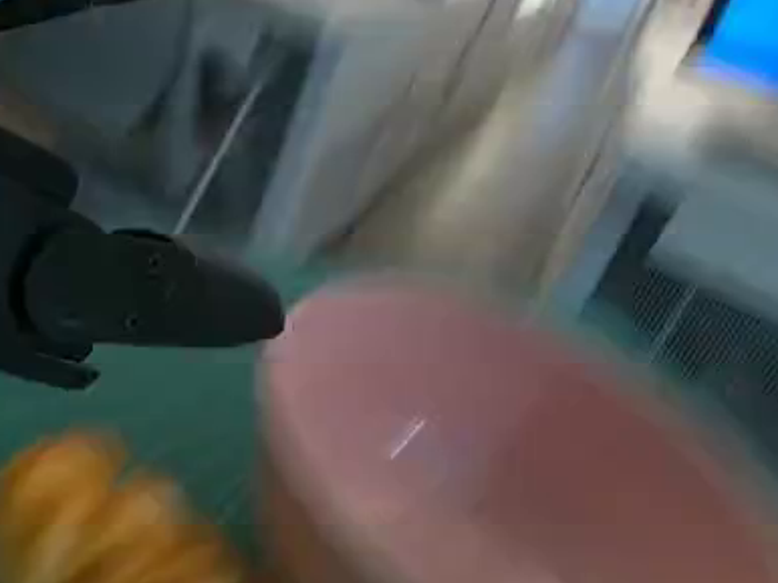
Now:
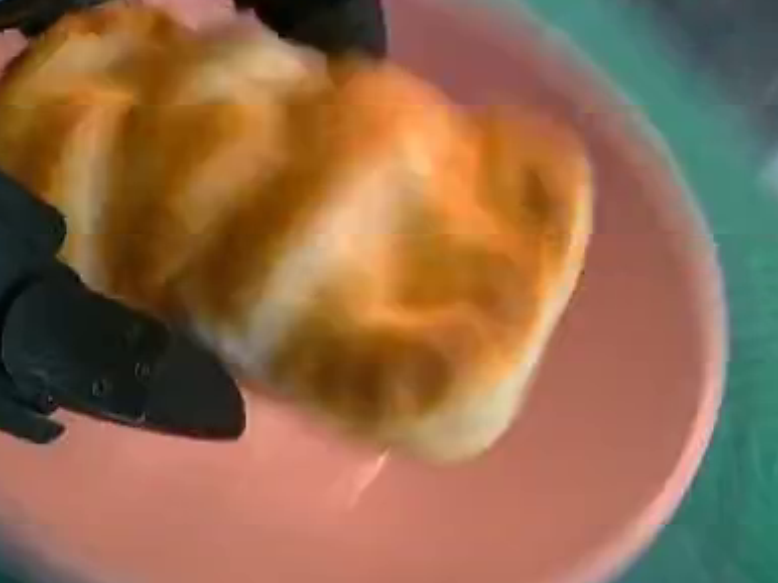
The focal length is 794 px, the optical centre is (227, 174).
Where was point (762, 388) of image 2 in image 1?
out of view
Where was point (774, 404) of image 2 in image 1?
out of view
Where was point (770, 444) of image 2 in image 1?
out of view
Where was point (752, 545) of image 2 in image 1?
out of view
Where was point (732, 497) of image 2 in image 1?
out of view
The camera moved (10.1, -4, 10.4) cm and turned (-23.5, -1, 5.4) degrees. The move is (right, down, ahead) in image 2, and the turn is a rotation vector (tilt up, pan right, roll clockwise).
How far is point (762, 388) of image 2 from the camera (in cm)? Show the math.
Match in image 1: out of view, so can't triangulate
Estimated depth ≈ 28.3 cm
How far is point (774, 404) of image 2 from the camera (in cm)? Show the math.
Match in image 1: out of view, so can't triangulate
Estimated depth ≈ 27.9 cm
